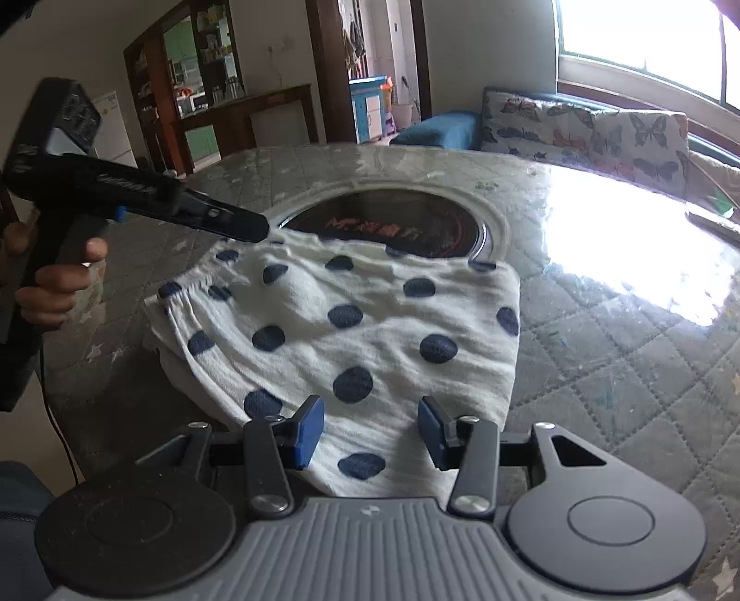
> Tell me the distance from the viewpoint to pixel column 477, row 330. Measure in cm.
Approximately 19.6 cm.
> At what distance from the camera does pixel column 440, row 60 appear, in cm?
Approximately 161.1 cm.
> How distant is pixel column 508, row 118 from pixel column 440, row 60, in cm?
Approximately 63.4 cm.
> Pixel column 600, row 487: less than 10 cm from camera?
Yep.
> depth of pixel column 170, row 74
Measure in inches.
Approximately 115.1 in.
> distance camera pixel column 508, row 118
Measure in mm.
Approximately 1437 mm.
